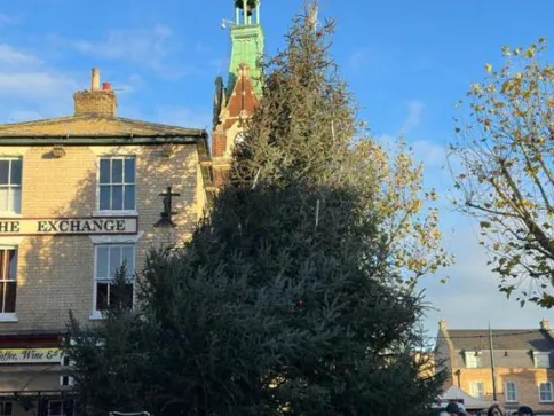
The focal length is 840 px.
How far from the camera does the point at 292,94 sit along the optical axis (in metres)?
23.2

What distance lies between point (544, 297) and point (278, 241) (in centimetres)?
672

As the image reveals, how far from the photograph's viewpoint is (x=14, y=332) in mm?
21062

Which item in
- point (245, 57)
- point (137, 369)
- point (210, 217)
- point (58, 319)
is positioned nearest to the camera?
point (137, 369)

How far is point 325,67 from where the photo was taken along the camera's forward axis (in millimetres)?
24727

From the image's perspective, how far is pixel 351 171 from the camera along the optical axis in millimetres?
21667

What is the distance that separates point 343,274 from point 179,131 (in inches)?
374

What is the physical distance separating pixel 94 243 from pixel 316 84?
771 cm

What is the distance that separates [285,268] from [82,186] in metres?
9.72

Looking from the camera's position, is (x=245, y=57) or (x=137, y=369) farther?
(x=245, y=57)

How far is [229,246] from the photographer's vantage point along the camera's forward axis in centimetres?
1562

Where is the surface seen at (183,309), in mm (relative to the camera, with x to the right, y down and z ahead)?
(-1461, 1593, 12990)

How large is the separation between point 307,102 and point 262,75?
8.11ft

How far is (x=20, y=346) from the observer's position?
826 inches

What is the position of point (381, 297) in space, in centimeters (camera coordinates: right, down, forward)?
(182, 157, 1473)

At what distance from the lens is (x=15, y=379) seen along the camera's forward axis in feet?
56.8

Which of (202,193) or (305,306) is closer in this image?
(305,306)

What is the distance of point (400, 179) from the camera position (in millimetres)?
27483

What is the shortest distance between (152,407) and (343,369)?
3.16 meters

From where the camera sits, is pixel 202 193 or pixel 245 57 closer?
pixel 202 193

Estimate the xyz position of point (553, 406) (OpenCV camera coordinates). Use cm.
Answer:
(2252, 1620, 6911)

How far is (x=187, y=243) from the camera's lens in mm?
15547

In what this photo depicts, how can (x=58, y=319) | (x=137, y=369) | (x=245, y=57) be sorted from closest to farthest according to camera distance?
(x=137, y=369), (x=58, y=319), (x=245, y=57)
